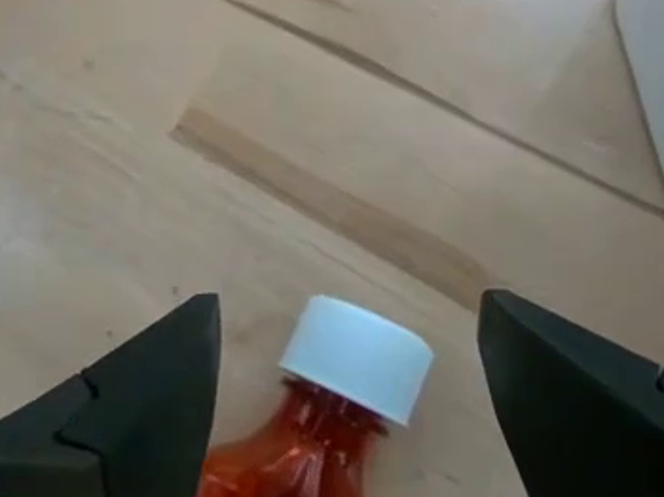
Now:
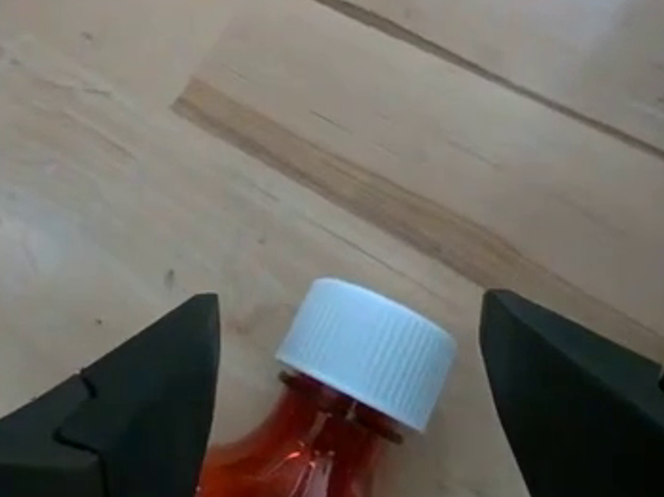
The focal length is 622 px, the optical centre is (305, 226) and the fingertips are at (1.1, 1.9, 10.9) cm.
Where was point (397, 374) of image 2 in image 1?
[383, 377]
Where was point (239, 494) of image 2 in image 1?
[245, 484]
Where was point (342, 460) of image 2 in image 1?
[338, 451]
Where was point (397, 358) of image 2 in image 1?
[383, 363]
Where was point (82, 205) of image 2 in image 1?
[87, 224]
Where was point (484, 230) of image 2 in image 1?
[453, 249]
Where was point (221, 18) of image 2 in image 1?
[214, 51]
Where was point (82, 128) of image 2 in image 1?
[85, 151]
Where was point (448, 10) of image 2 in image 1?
[422, 52]
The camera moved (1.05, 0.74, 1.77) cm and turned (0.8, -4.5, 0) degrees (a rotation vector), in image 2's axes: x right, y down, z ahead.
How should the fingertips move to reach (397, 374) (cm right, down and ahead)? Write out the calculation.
Match in image 1: (383, 377)
Lens distortion: small
Without the rotation = (383, 377) rotated by (-0.8, 4.5, 0) degrees = (434, 388)
Shift in x = 434 - 397 = 37 px
Pixels from centre = 434 - 305 = 129 px
Depth = (focal length * move right - pixels from centre * move ahead) / shift = (622 * 1.05 - 129 * 1.77) / 37 = (653.1 - 228.33) / 37 = 424.77 / 37 = 11.5 cm
Right of the camera = (x - centre x) * depth / focal length = (397 - 305) * 11.5 / 622 = 1.7 cm
Down from the camera = (y - centre y) * depth / focal length = (374 - 226) * 11.5 / 622 = 2.7 cm
From the fingertips = (right, down, depth) - fingertips = (1.7, 2.7, 11.5) - (1.1, 1.9, 10.9) = (0.6, 0.8, 0.6) cm
Is that point where the fingertips would close? maybe
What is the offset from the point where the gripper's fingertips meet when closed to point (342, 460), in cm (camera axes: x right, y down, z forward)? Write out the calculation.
Match in image 1: (338, 451)
Lens distortion: small
Without the rotation = (338, 451) rotated by (-0.8, 4.5, 0) degrees = (388, 463)
Shift in x = 388 - 342 = 46 px
Pixels from centre = 388 - 305 = 83 px
Depth = (focal length * move right - pixels from centre * move ahead) / shift = (622 * 1.05 - 83 * 1.77) / 46 = (653.1 - 146.91) / 46 = 506.19 / 46 = 11.0 cm
Right of the camera = (x - centre x) * depth / focal length = (342 - 305) * 11.0 / 622 = 0.7 cm
Down from the camera = (y - centre y) * depth / focal length = (460 - 226) * 11.0 / 622 = 4.1 cm
From the fingertips = (right, down, depth) - fingertips = (0.7, 4.1, 11.0) - (1.1, 1.9, 10.9) = (-0.4, 2.2, 0.1) cm
Is that point where the fingertips would close? no
